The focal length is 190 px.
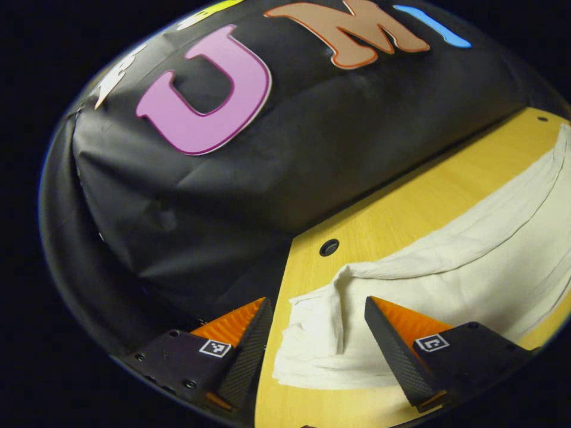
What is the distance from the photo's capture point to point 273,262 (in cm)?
55.7

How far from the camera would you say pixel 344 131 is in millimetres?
320

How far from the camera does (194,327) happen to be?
486 mm

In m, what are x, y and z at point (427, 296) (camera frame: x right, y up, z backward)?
(0.153, -0.107, -0.149)

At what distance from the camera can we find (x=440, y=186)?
0.29 meters

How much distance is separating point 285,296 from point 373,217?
273 mm

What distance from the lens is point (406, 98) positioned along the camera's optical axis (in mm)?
257

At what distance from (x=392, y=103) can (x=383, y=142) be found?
10.0cm

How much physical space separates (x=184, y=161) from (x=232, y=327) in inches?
15.39

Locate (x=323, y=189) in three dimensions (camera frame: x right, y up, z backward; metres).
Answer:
(0.082, 0.062, -0.408)

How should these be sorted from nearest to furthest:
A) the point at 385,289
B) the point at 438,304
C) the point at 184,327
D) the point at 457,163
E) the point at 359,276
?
the point at 438,304, the point at 385,289, the point at 359,276, the point at 457,163, the point at 184,327

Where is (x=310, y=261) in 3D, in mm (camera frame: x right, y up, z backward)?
(54, -123, -419)

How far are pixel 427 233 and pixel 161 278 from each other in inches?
26.78

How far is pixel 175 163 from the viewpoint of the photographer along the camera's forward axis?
1.202 feet

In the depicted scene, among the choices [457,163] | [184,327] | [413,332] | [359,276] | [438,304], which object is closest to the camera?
[413,332]

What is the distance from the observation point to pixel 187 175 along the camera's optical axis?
38.4cm

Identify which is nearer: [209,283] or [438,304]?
[438,304]

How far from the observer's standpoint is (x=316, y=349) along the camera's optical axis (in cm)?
19.2

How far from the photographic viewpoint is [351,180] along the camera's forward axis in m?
0.39

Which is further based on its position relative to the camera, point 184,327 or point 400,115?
point 184,327

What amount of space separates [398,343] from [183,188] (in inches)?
18.75

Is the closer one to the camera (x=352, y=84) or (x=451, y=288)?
(x=451, y=288)

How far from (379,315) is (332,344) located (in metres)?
0.14
